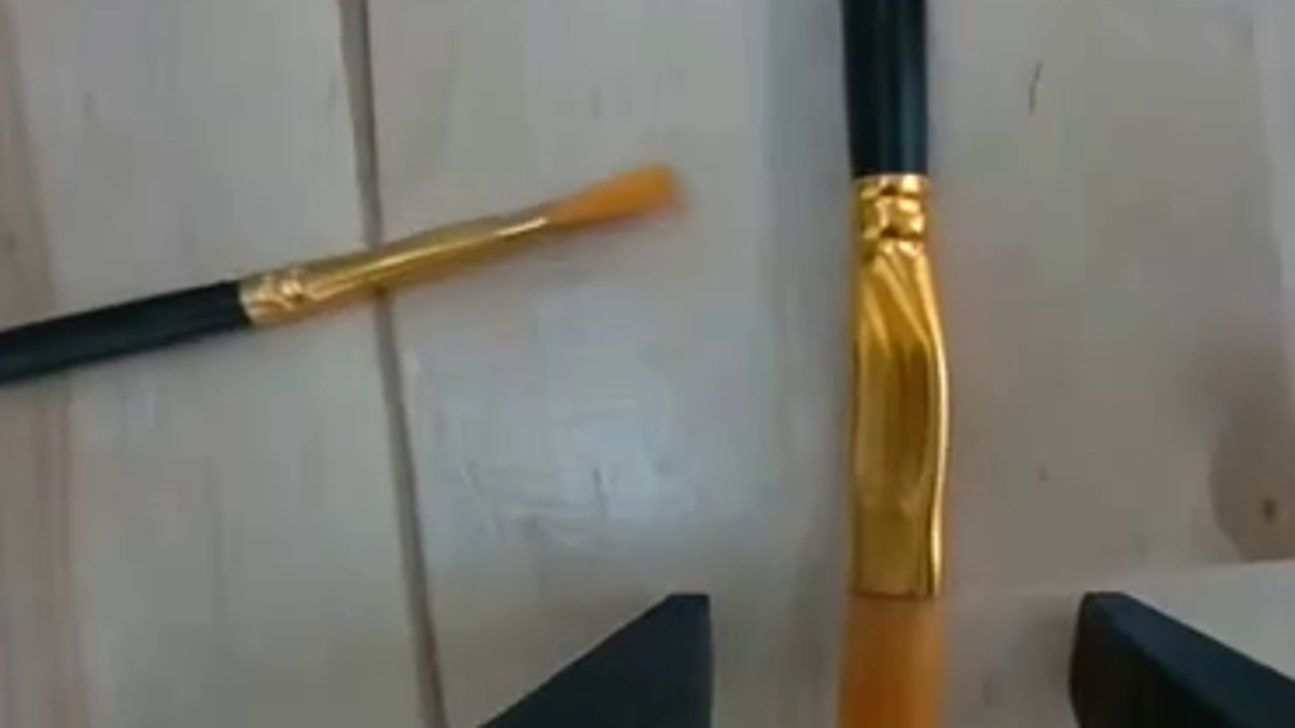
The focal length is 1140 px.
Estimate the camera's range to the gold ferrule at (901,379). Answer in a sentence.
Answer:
The range from the camera to the gold ferrule at (901,379) is 4.1 inches.
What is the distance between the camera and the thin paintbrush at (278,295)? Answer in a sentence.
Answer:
The thin paintbrush at (278,295) appears at a camera distance of 4.2 inches.
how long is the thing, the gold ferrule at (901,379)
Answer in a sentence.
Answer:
Judging from the image, the gold ferrule at (901,379) is about 1.5 inches long.
